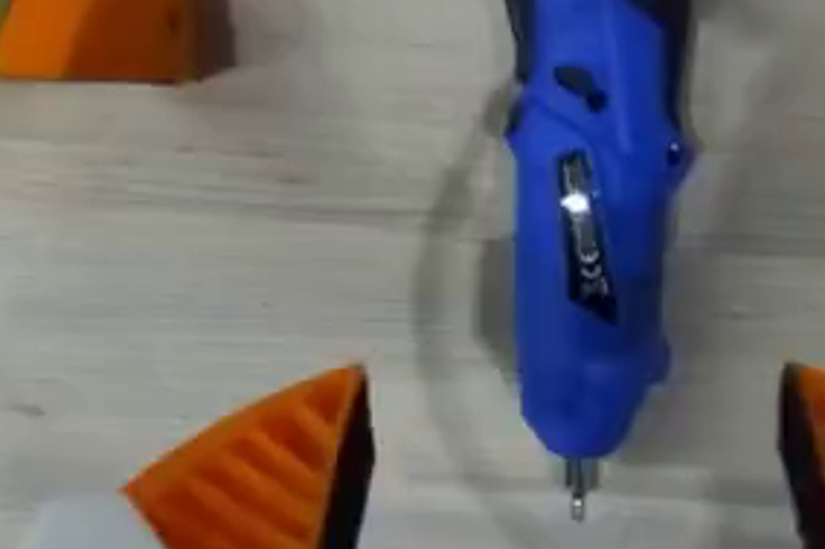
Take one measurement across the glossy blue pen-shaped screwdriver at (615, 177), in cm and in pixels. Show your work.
Physical size: about 5.0 cm
Edges: (515, 177), (684, 177)
Apparent size = 684 - 515 = 169 px
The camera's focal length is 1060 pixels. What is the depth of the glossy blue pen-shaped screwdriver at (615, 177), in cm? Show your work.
Depth = focal length * physical size / apparent size = 1060 * 5.0 / 169 = 31.4 cm
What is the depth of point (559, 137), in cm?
30.7
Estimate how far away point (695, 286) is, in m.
0.35
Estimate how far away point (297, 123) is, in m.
0.35
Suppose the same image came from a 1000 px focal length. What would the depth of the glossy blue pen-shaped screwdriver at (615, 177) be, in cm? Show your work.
Depth = focal length * physical size / apparent size = 1000 * 5.0 / 169 = 29.6 cm
